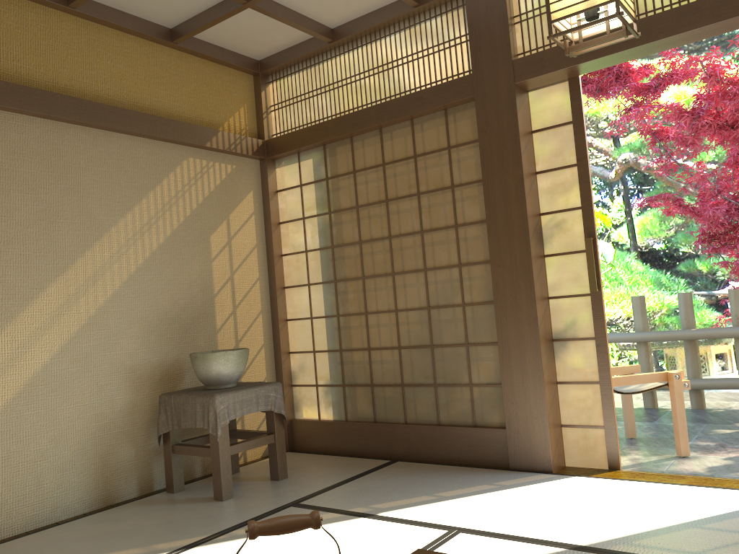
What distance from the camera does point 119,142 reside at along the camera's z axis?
13.1 ft

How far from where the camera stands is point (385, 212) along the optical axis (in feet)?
14.3

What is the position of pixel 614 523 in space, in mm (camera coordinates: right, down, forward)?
(1034, 1040, 2701)

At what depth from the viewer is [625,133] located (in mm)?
9175

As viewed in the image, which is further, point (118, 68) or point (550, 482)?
point (118, 68)

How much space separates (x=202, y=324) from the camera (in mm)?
4358

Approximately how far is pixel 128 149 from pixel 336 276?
63.7 inches

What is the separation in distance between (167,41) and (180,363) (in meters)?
2.15

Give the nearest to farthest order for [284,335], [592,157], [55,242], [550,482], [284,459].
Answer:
[550,482]
[55,242]
[284,459]
[284,335]
[592,157]

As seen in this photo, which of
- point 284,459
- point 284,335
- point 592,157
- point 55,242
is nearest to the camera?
point 55,242

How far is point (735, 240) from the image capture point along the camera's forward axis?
5881 mm

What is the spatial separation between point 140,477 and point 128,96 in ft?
7.80

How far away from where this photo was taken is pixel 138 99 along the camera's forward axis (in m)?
4.13

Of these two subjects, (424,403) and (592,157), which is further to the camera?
(592,157)

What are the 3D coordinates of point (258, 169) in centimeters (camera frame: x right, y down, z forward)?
(-86, -83, 493)

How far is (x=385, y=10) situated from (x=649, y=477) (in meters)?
3.26

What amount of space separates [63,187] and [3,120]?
18.1 inches

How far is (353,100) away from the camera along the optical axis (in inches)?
178

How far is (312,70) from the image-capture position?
15.6ft

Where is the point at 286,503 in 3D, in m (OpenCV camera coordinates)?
(-0.44, 1.21, 3.41)

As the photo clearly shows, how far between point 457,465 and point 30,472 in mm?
2386

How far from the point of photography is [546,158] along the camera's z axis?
12.4 ft
